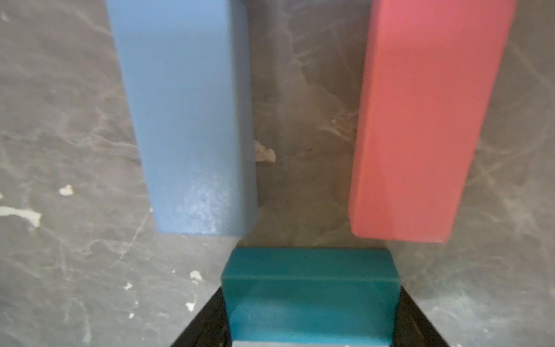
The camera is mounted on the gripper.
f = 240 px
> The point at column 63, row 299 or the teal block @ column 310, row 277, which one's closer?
The teal block @ column 310, row 277, I think.
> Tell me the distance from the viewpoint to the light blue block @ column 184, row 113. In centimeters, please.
That's 6.3 centimeters.
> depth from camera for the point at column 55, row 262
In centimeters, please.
It's roughly 10.9 centimeters from the lens.
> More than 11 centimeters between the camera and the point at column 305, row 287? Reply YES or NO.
NO
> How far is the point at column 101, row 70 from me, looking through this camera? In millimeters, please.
Around 76 millimeters.
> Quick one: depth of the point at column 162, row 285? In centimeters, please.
Looks like 10.7 centimeters.
